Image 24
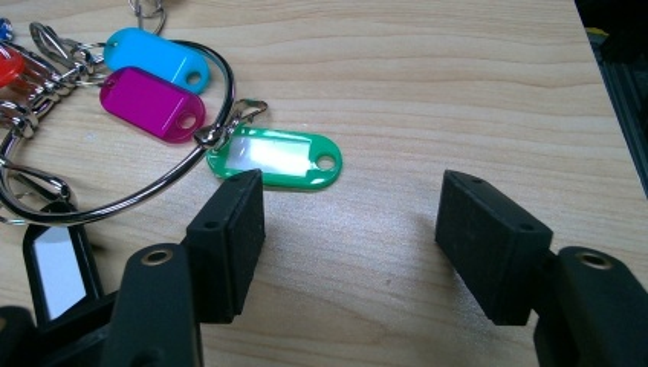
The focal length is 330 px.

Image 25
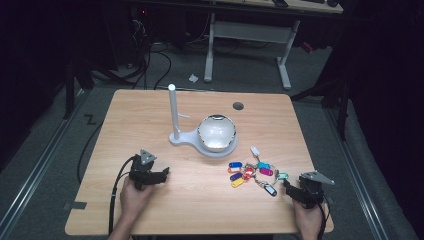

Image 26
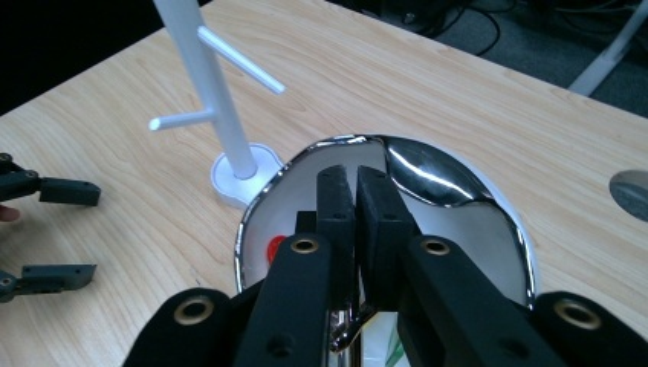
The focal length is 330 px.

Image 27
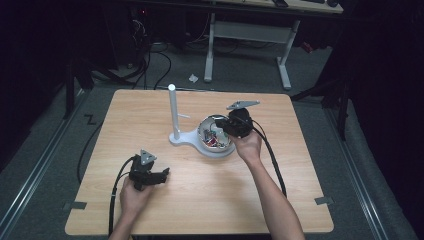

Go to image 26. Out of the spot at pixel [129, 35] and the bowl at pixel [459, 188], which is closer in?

The nearer to the camera, of the spot at pixel [129, 35] and the bowl at pixel [459, 188], is the bowl at pixel [459, 188].

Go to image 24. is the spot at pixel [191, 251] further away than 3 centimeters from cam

Yes.

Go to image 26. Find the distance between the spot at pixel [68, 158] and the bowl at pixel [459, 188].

The straight-line distance between the spot at pixel [68, 158] and the bowl at pixel [459, 188] is 36.3 centimeters.

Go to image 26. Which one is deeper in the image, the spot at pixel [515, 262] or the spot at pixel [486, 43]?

Looking at the spot at pixel [486, 43] and the spot at pixel [515, 262], the one further back is the spot at pixel [486, 43].

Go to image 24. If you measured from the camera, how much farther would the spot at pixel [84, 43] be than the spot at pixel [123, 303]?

The difference in camera distance, the spot at pixel [84, 43] minus the spot at pixel [123, 303], is 10.3 centimeters.

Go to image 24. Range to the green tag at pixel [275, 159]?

The distance between the lens and the green tag at pixel [275, 159] is 11.7 centimeters.

